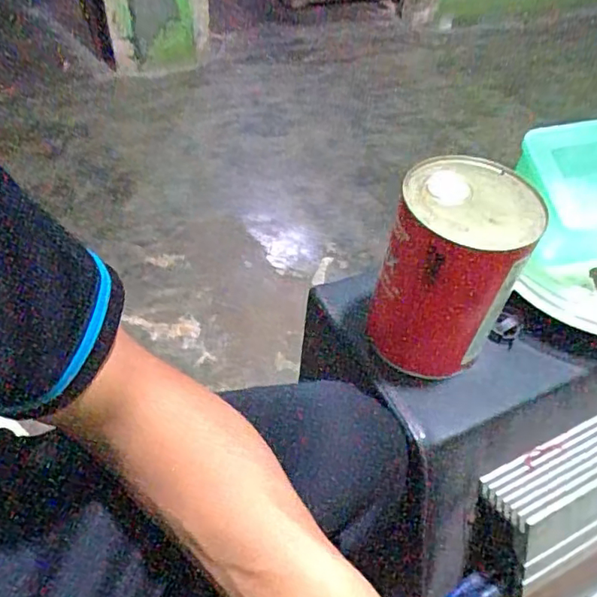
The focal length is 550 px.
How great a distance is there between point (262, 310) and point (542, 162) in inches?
22.71

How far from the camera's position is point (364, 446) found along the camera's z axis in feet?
1.464

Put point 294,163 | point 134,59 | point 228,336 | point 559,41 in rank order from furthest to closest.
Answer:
1. point 134,59
2. point 294,163
3. point 228,336
4. point 559,41

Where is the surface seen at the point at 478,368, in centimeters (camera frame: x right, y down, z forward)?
(15.2, 5.9, 46.8)

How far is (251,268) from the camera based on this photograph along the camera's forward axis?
3.609 feet

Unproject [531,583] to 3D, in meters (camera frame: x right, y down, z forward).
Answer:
(0.193, 0.236, 0.459)

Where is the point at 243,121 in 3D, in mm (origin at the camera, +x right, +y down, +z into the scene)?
(-154, -493, 1541)

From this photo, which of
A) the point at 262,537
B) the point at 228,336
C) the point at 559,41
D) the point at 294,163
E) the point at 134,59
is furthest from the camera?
the point at 134,59

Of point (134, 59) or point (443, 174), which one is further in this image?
point (134, 59)

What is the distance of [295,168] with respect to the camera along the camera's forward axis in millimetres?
1349

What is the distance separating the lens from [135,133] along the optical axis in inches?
58.16

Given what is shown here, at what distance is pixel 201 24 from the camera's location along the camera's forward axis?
1.681m

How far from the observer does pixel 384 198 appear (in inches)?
48.79

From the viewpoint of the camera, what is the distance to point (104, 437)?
32.3cm

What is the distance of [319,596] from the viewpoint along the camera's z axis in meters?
0.278

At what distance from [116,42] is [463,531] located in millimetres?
1604

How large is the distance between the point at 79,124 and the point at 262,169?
1.698 feet

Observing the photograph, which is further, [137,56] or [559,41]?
[137,56]

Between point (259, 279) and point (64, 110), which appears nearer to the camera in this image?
point (259, 279)

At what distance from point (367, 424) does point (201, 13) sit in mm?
1597

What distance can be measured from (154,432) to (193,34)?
1649mm

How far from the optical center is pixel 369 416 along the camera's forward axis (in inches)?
17.21

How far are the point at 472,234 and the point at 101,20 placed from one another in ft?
5.093
